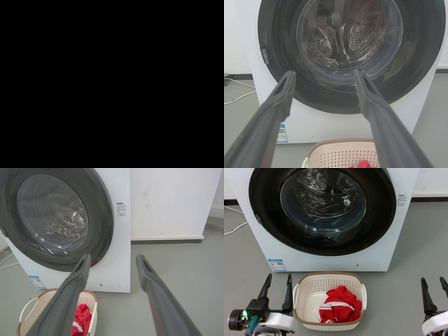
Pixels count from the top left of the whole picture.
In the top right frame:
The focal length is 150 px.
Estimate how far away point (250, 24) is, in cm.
41.2
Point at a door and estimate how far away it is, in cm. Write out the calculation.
Position in the image: (419, 20)
Opposite edges: (258, 36), (443, 36)
Size in pixels = 443 − 258 = 185 px
Real size ≈ 49.4 cm
Distance from the camera = focal length × real size ÷ size in pixels = 150 × 49.4 ÷ 185 = 40.1 cm
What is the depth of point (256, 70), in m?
0.479
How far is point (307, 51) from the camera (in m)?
0.499
